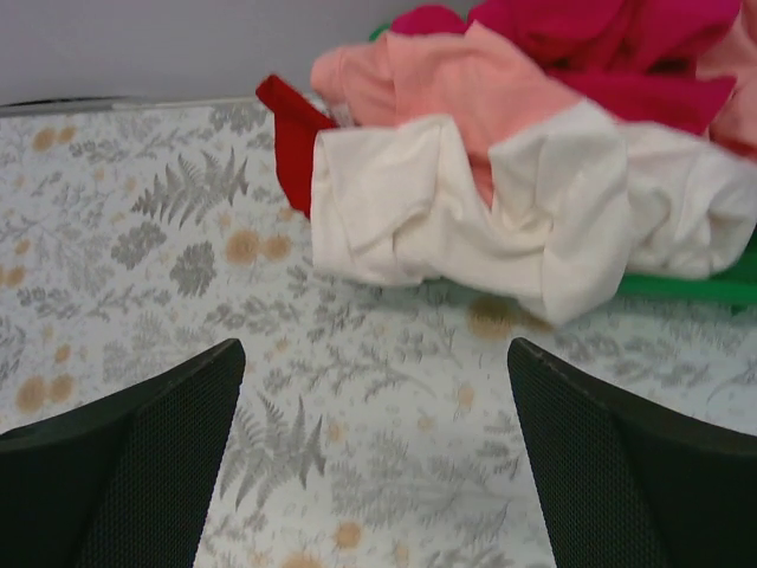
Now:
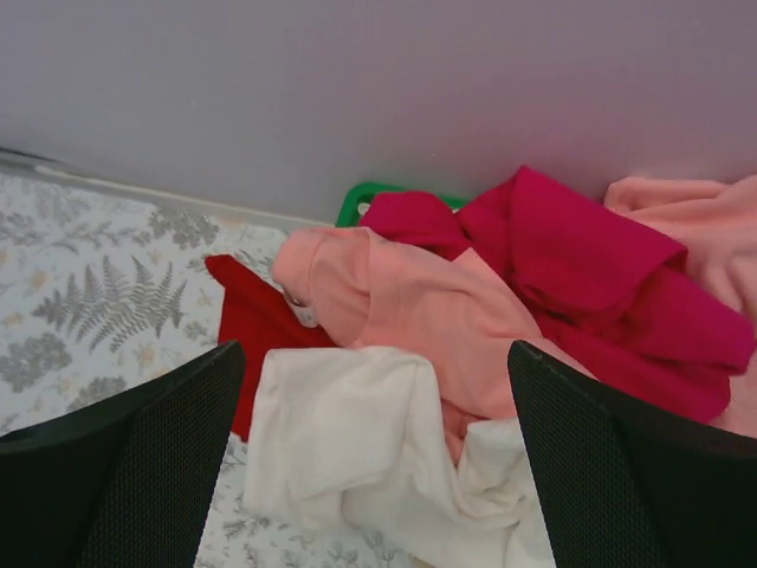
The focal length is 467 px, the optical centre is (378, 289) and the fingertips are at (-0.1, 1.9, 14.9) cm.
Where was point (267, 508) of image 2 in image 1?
[334, 264]
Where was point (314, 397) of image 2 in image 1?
[358, 168]
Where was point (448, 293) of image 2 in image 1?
[459, 59]
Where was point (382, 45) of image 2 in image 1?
out of view
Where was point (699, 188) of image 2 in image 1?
out of view
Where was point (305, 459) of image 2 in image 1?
[358, 216]
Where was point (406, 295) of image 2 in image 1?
[423, 72]
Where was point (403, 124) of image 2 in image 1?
out of view
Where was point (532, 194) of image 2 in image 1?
out of view
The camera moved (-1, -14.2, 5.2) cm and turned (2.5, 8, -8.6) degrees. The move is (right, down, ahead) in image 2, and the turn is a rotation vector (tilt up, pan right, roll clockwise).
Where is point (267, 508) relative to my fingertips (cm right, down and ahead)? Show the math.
Same point in image 1: (334, 264)
Lens distortion: small
Without the rotation = (334, 264) rotated by (-2.5, -8, 8.6) degrees = (270, 273)
Shift in y = 273 - 508 = -235 px
Pixels from centre = 273 - 289 = -16 px
Depth = (focal length × move down - pixels from centre × move ahead) / shift = (467 × (-14.2) - (-16) × 5.2) / (-235) = (-6631.4 - (-83.2)) / (-235) = -6548.2 / (-235) = 27.9 cm
Right of the camera = (x - centre x) × depth / focal length = (267 - 378) × 27.9 / 467 = -6.6 cm
Down from the camera = (y - centre y) × depth / focal length = (508 - 289) × 27.9 / 467 = 13.1 cm
Offset = (right, down, depth) - fingertips = (-6.6, 13.1, 27.9) - (-0.1, 1.9, 14.9) = (-6.5, 11.2, 13.0) cm
If I closed now, would that point be between the fingertips? no
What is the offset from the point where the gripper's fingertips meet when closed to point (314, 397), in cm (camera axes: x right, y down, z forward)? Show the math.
Same point in image 1: (358, 168)
Lens distortion: small
Without the rotation = (358, 168) rotated by (-2.5, -8, 8.6) degrees = (310, 182)
Shift in y = 182 - 397 = -215 px
Pixels from centre = 182 - 289 = -107 px
Depth = (focal length × move down - pixels from centre × move ahead) / shift = (467 × (-14.2) - (-107) × 5.2) / (-215) = (-6631.4 - (-556.4)) / (-215) = -6075 / (-215) = 28.3 cm
Right of the camera = (x - centre x) × depth / focal length = (314 - 378) × 28.3 / 467 = -3.9 cm
Down from the camera = (y - centre y) × depth / focal length = (397 - 289) × 28.3 / 467 = 6.5 cm
Offset = (right, down, depth) - fingertips = (-3.9, 6.5, 28.3) - (-0.1, 1.9, 14.9) = (-3.8, 4.6, 13.4) cm
If I closed now, would that point be between the fingertips? no
